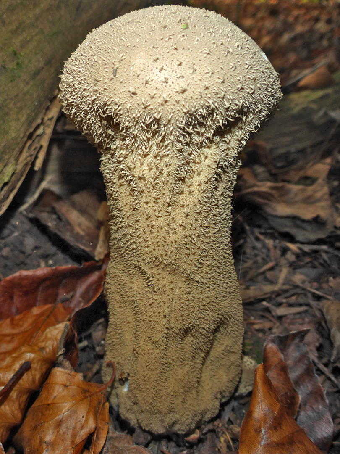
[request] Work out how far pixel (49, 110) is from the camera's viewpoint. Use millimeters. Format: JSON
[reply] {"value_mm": 171}
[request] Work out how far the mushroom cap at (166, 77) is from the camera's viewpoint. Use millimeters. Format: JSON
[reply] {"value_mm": 115}
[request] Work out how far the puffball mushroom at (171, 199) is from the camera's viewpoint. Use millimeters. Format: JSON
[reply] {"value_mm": 128}
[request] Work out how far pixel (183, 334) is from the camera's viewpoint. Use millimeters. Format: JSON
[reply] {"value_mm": 140}
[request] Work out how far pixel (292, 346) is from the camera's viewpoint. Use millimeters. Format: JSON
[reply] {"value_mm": 161}
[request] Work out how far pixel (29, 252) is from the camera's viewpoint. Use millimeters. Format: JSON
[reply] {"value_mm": 179}
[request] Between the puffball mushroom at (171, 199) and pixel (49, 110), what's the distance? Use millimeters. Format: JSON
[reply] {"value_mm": 73}
